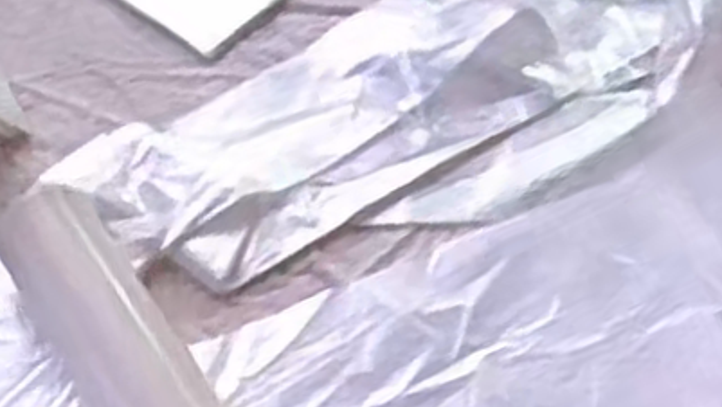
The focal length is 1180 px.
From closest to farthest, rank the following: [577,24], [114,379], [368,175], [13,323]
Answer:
1. [114,379]
2. [13,323]
3. [368,175]
4. [577,24]

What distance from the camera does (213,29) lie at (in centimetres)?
53.9

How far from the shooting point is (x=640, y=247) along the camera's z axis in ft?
1.537

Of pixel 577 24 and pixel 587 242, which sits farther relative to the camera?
pixel 577 24

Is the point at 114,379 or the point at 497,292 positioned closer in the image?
the point at 114,379

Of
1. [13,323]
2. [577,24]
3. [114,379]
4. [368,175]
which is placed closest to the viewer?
[114,379]

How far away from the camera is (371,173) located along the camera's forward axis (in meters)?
0.487

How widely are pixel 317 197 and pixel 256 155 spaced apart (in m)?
0.030

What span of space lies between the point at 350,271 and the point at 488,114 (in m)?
0.097

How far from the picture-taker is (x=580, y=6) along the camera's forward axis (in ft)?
1.793

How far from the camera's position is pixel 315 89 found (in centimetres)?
50.7

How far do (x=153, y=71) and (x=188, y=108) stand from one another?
0.031 m

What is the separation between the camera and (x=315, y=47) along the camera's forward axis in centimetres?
52.7

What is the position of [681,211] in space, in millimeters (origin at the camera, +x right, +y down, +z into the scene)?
(125, 3, 475)

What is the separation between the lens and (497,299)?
1.487 feet

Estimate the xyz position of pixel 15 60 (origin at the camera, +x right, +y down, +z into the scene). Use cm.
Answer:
(-15.5, -6.5, 51.9)

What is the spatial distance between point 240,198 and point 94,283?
78mm

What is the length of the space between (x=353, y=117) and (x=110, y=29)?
4.98 inches

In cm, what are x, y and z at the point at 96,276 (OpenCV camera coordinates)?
(-9.5, 2.6, 41.5)

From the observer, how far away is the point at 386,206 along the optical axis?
1.576 ft

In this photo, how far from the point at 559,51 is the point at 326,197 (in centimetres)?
12.7

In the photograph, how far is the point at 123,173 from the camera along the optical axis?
0.467m

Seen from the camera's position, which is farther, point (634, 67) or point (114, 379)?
point (634, 67)
